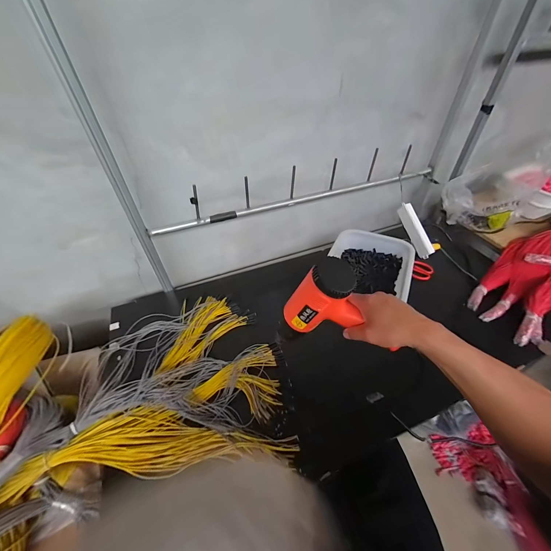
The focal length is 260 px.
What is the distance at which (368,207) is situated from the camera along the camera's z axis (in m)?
1.039

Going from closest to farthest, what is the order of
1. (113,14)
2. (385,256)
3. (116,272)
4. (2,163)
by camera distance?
(113,14) < (2,163) < (116,272) < (385,256)

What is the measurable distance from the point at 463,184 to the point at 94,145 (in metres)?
1.080

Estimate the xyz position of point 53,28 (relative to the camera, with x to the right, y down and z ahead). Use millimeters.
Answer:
(-341, -379, 420)

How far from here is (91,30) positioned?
496mm

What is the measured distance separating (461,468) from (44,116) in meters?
1.658

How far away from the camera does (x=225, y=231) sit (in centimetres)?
88.5

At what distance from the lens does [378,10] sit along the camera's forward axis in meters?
0.605

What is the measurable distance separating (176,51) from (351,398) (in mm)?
1011

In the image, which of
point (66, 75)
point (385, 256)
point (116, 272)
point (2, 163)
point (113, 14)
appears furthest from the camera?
point (385, 256)

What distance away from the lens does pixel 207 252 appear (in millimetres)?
892

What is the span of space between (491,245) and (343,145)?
0.651 metres

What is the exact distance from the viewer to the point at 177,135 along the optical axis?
65.2 cm

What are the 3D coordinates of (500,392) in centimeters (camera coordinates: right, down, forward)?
(26.9, 14.1, 30.6)

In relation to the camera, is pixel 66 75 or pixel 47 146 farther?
pixel 47 146

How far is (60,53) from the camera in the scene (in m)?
0.436

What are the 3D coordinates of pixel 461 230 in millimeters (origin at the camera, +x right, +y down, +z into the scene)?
(688, -162, 956)

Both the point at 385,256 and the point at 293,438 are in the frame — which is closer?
the point at 293,438

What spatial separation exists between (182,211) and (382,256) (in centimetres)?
65.2

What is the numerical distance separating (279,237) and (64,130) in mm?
617

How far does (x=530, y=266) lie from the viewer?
777 millimetres

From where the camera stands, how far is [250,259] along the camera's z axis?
94.8 cm

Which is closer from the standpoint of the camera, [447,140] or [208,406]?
[208,406]
